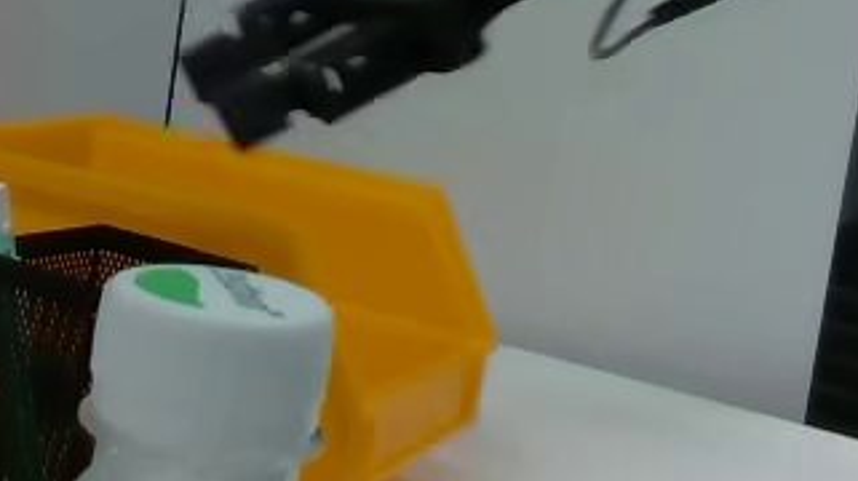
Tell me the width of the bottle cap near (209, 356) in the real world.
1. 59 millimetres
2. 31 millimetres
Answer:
2.
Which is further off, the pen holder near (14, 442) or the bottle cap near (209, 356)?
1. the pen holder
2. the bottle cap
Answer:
1.
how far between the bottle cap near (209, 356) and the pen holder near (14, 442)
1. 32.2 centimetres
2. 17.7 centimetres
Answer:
1.
